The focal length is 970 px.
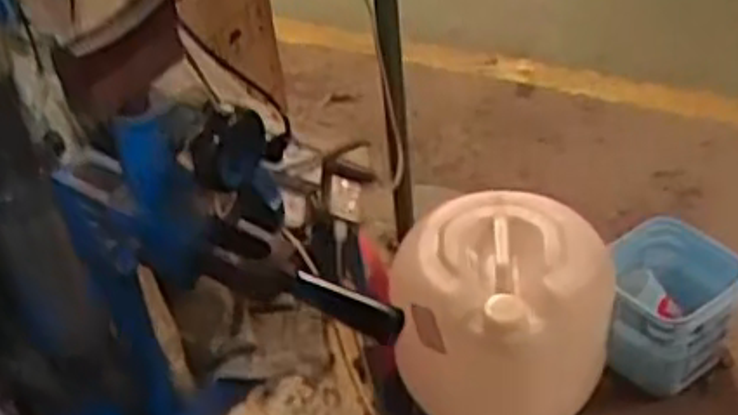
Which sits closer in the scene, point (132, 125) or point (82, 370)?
point (132, 125)

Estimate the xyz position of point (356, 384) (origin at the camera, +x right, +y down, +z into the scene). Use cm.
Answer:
(-1.4, 21.3, 115.2)

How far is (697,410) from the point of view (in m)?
1.605

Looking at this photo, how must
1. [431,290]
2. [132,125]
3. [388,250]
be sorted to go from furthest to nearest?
1. [388,250]
2. [431,290]
3. [132,125]

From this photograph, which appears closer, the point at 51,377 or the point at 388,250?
the point at 51,377

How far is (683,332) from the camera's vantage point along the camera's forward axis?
1.575 meters

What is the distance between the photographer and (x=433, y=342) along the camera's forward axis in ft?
4.781

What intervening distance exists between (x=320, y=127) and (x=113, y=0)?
150.9 centimetres

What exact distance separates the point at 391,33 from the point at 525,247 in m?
0.411

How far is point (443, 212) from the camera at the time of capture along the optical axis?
151.6 centimetres

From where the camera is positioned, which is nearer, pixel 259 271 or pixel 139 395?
pixel 259 271

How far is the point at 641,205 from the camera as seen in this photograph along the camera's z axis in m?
2.150

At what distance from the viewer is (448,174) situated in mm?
2211

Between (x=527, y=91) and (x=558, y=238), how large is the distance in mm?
971

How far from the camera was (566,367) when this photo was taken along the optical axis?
1.492 meters

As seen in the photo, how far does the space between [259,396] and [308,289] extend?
36.8 cm

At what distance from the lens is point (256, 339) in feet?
3.146

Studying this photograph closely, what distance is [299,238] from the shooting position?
3.358 feet

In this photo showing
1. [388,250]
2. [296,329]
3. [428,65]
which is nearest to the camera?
[296,329]

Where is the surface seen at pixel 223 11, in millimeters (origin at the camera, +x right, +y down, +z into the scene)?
(-185, -248, 1270)

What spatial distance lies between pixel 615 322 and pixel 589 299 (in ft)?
0.261

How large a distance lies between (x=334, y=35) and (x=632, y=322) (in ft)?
3.970

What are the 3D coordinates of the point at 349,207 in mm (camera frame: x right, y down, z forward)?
(-20, 1, 1038)
